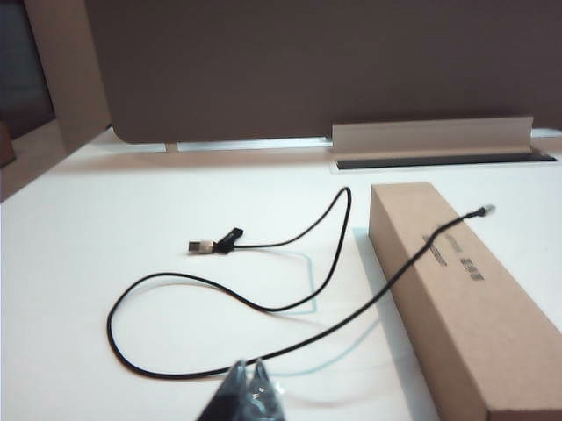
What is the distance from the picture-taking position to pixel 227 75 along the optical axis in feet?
2.376

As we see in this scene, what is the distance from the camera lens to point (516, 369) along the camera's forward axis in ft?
0.705

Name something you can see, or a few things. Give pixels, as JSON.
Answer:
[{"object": "charging cable", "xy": [264, 306]}]

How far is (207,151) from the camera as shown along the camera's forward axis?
2.632ft

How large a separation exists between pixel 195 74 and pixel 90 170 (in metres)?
0.256

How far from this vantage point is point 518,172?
25.39 inches

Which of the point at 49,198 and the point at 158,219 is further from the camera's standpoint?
the point at 49,198

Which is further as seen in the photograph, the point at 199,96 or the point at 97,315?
the point at 199,96

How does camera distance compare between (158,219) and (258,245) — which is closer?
(258,245)

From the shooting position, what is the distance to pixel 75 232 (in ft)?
1.671

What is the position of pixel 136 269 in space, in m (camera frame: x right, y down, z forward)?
(-0.163, 0.062, 0.428)

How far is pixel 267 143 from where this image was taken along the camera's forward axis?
80.9 cm

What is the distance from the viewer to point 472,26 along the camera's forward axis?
27.17 inches

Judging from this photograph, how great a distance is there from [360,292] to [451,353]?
0.145m

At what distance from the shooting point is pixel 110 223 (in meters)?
0.529

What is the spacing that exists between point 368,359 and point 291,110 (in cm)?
54.7

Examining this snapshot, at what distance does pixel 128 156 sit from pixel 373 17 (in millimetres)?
519

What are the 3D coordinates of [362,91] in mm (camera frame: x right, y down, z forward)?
(137, -223, 741)
